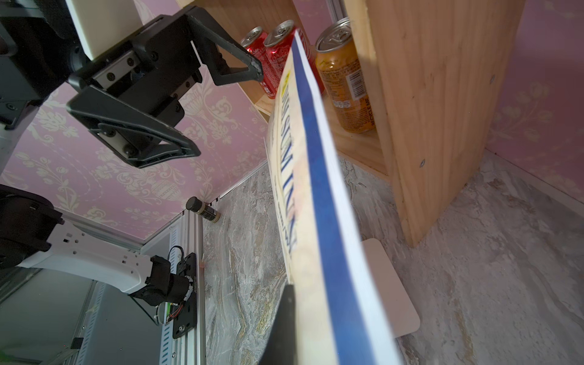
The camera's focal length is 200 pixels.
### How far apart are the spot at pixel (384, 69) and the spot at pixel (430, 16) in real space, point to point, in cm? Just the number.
4.7

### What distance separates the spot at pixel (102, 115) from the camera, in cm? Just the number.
13.5

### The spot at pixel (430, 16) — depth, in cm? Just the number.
13.5

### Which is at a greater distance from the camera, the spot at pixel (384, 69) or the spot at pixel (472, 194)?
spot at pixel (472, 194)

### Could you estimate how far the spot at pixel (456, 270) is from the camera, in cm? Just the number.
33.1

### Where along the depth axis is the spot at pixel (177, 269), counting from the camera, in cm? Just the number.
63.4

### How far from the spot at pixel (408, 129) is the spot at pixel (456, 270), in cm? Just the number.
28.5

